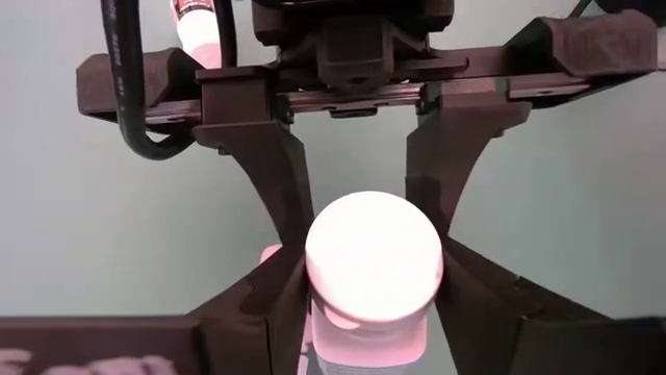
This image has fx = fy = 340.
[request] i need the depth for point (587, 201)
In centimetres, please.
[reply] 23.1
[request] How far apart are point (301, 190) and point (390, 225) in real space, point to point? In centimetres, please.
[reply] 3.9
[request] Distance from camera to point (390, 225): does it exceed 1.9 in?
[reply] yes
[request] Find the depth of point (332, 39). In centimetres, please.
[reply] 9.8
